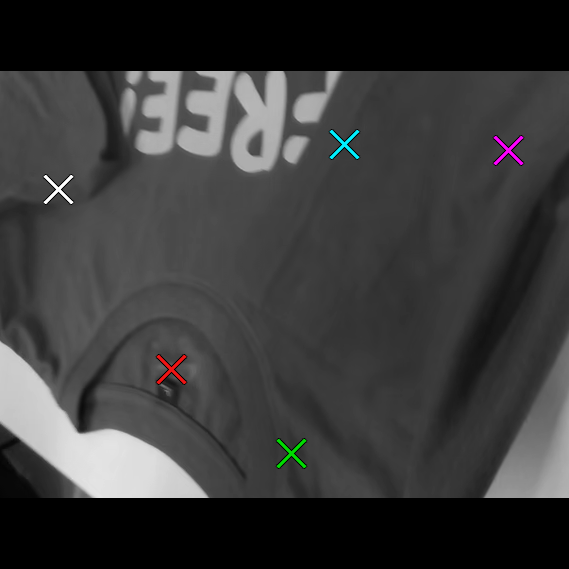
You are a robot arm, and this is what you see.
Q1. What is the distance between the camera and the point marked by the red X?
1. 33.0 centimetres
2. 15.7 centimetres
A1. 1

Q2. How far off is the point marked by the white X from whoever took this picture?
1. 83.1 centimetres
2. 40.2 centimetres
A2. 2

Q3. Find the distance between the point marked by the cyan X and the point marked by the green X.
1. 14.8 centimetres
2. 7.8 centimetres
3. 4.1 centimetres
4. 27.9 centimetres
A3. 1

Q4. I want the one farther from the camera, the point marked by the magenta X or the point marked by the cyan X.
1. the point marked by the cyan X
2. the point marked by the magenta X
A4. 1

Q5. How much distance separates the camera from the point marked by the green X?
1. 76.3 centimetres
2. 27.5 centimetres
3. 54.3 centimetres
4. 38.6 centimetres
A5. 2

